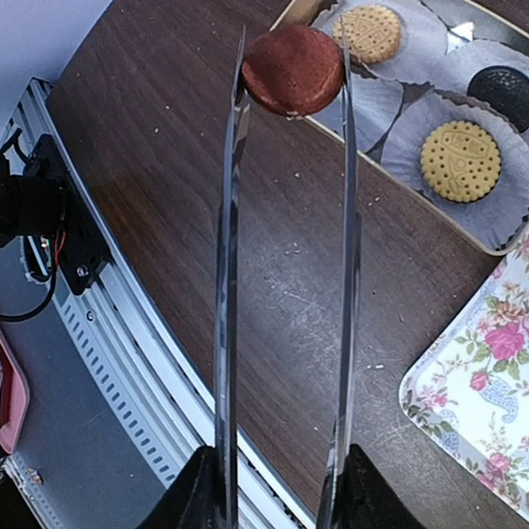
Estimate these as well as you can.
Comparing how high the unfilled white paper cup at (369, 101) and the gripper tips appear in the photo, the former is higher.
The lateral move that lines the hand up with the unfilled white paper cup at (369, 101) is 0.060 m right.
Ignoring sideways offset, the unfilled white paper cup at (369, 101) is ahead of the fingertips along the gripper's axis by 0.182 m.
